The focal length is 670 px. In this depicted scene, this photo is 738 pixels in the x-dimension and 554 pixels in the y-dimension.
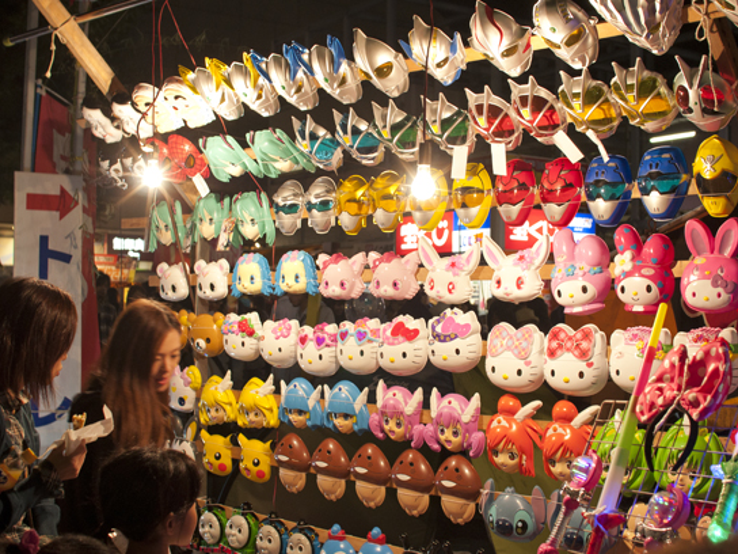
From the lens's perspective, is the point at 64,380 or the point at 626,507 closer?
the point at 626,507

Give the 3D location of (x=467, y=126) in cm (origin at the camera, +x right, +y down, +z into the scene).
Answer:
(37, -56, 249)

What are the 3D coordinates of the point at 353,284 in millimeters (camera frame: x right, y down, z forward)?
(-65, 31, 2841)

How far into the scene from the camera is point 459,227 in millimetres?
2638

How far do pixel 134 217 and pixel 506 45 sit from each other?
2.34m

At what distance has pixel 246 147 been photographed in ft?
11.8

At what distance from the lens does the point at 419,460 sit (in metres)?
2.65

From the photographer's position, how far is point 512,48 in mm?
2263

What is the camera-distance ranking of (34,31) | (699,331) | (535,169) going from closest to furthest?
(699,331) → (535,169) → (34,31)

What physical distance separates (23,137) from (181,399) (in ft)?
6.08

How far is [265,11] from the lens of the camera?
169 inches

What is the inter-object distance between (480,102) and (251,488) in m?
2.03

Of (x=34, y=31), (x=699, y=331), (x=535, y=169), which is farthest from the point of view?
(x=34, y=31)

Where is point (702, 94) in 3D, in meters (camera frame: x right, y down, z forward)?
(1.02, -0.56, 2.04)

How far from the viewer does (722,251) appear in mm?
2059

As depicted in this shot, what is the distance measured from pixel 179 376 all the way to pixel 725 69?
272 cm

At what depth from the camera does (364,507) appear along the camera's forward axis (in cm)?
283

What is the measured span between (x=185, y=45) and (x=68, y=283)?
1.51m

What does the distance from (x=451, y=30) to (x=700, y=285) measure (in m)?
2.91

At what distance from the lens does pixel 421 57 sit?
2.46 metres

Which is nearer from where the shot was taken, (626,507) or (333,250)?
(626,507)

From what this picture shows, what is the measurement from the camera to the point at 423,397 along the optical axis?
2673 millimetres

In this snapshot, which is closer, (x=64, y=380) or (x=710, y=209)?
(x=710, y=209)
